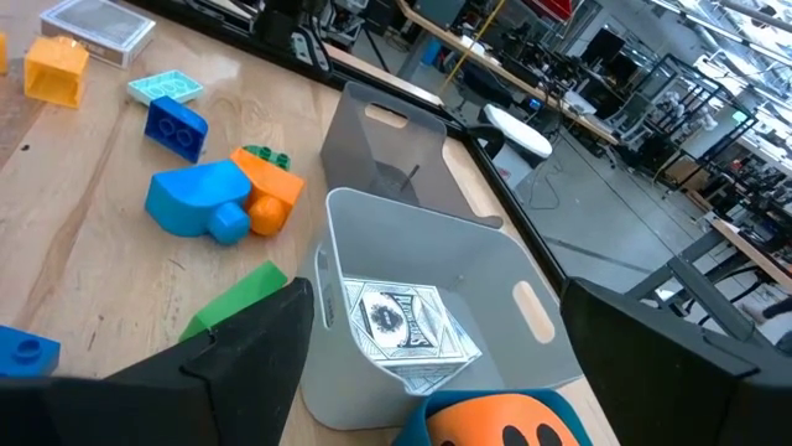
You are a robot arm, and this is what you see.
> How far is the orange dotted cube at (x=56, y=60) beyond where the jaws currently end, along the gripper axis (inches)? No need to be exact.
9 in more.
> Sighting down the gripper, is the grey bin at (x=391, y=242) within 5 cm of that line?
no
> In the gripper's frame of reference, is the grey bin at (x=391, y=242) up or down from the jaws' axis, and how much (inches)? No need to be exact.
Shift 3 in down.
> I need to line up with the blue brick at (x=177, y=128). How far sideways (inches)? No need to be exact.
For the blue brick at (x=177, y=128): 7 in left.
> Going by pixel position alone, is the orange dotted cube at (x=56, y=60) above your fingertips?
Yes.
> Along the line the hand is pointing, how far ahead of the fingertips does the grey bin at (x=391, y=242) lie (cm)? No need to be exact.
It's 20 cm.
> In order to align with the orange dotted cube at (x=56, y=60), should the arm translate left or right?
From what I can see, left.
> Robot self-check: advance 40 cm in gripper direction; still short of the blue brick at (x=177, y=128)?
no
